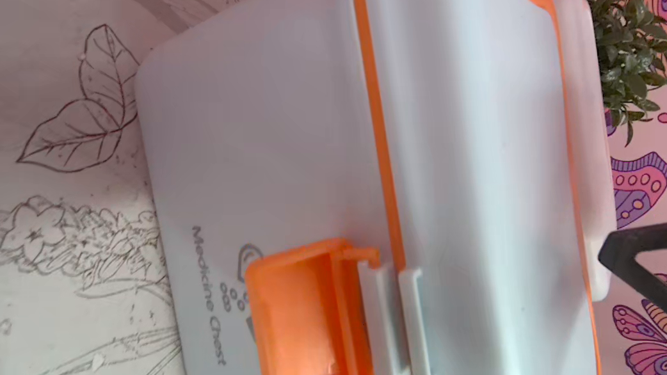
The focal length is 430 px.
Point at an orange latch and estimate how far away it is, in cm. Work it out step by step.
Location: (313, 347)
Edge pixels: (257, 348), (366, 329)
Size in pixels = √((366 − 257)² + (348 − 329)²) = 111 px
Real size ≈ 3.2 cm
Depth = focal length × real size / size in pixels = 430 × 3.2 / 111 = 12.4 cm
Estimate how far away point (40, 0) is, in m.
0.169
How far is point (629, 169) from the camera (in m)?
0.599
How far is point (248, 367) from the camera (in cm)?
17.3
